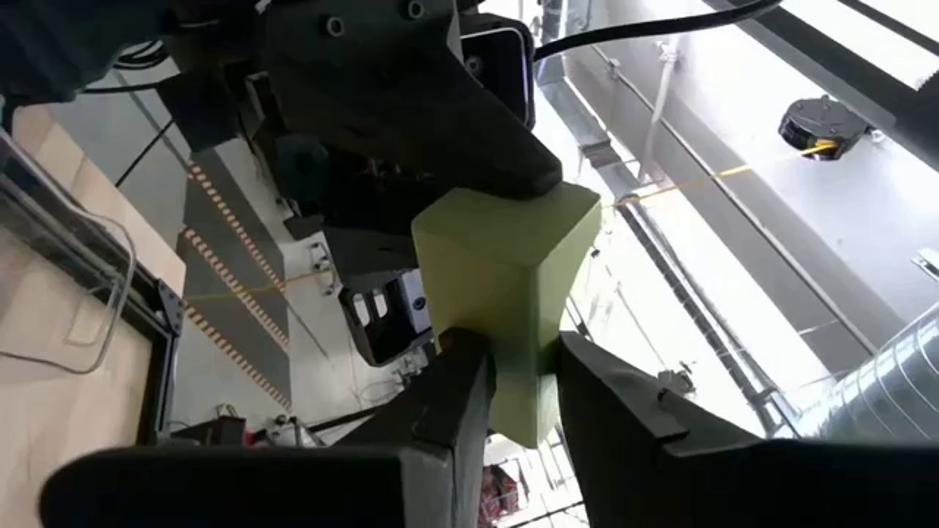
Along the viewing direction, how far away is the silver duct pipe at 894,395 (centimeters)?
The silver duct pipe at 894,395 has a depth from the camera of 176.9 centimetres.
